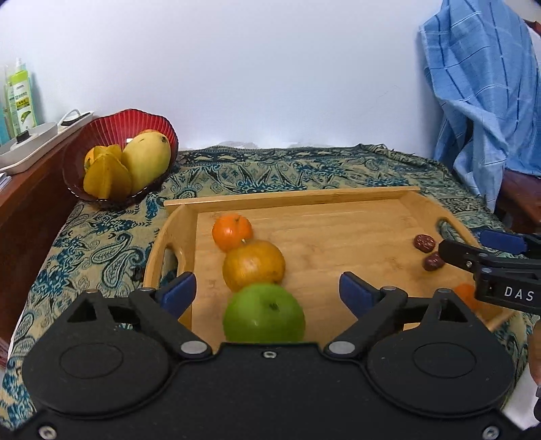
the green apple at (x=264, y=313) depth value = 6.1 inches
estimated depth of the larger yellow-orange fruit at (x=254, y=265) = 7.9 inches
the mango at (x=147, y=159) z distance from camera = 13.7 inches
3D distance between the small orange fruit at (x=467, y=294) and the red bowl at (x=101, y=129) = 25.0 inches
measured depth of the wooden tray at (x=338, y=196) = 13.6 inches
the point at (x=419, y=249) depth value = 10.9 inches
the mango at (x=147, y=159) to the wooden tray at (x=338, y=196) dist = 11.3 inches
